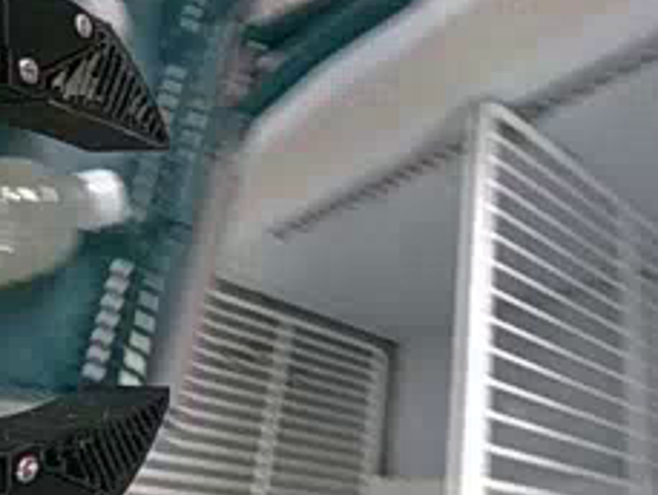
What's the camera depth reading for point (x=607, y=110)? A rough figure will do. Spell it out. fifteen inches
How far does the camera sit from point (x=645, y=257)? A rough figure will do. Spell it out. twenty-one inches
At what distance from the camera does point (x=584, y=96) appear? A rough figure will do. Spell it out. fifteen inches
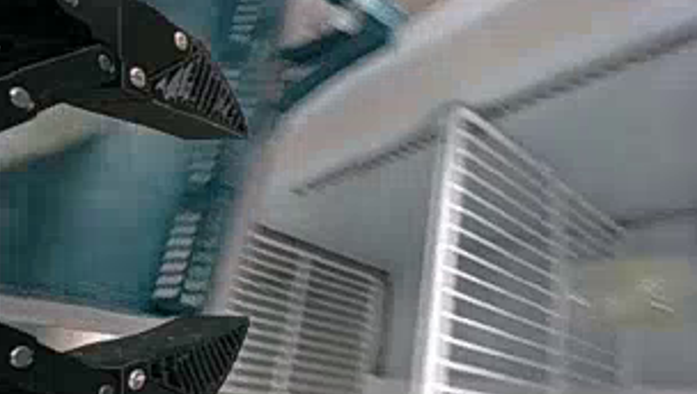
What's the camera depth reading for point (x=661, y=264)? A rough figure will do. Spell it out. fifteen inches
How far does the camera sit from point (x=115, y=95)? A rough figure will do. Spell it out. five inches
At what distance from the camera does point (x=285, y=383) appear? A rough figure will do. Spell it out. thirty inches
